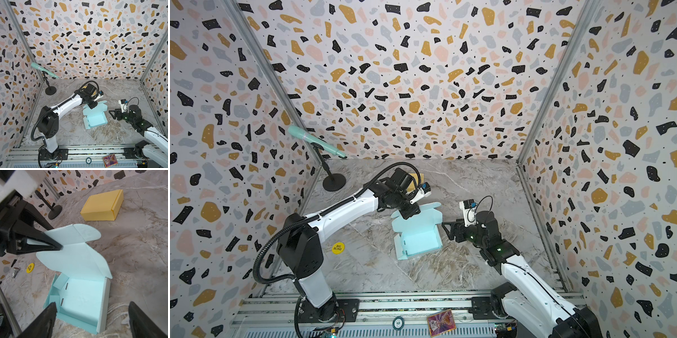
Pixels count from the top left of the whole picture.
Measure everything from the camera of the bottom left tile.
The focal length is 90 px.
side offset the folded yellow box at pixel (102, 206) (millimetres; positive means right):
43
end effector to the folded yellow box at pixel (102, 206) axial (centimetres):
32.4
